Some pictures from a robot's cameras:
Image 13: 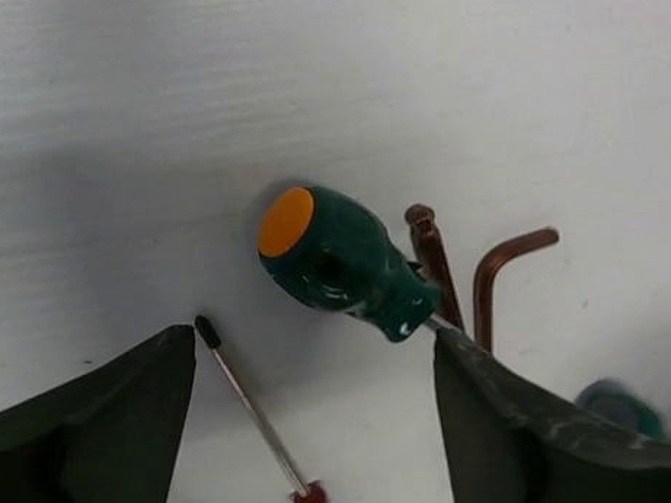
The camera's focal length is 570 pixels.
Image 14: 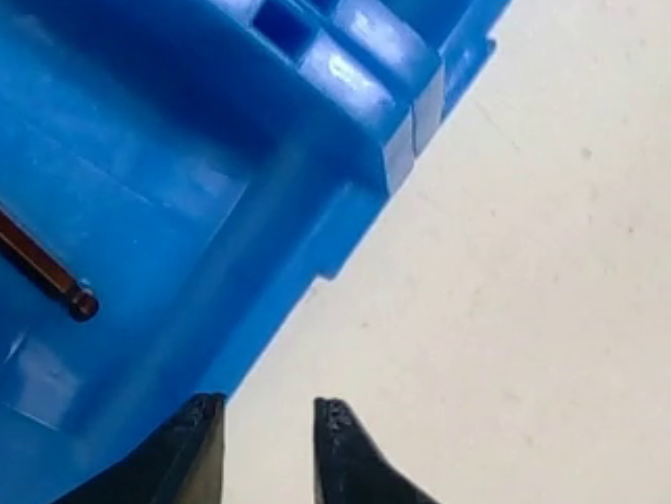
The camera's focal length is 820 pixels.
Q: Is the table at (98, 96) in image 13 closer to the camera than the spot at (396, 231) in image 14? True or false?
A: true
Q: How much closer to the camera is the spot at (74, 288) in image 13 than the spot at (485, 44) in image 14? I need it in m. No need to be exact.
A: 0.07 metres
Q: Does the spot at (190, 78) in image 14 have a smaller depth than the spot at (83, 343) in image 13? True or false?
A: false
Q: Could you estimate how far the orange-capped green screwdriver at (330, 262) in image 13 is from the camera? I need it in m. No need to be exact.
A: roughly 0.16 metres
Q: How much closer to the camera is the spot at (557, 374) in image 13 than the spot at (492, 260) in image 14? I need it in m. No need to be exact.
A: 0.06 metres
